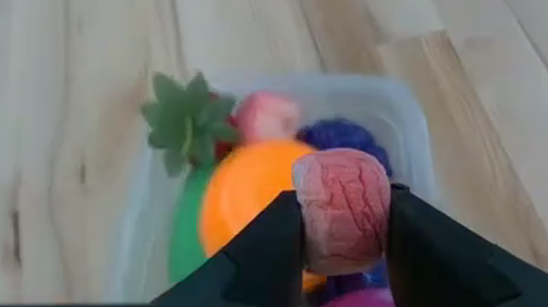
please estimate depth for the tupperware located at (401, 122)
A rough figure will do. It's 0.20 m away.
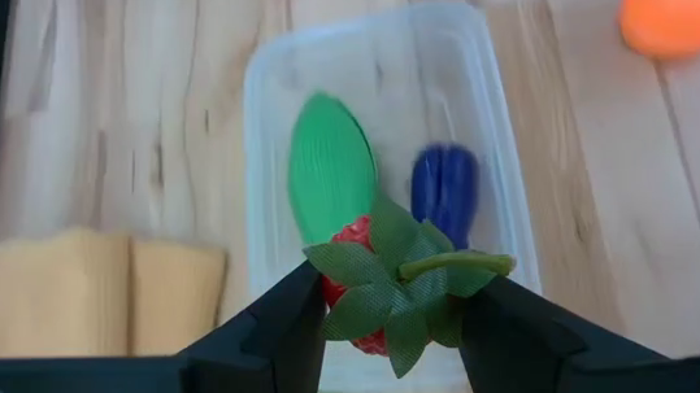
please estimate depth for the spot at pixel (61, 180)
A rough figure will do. It's 0.30 m away.
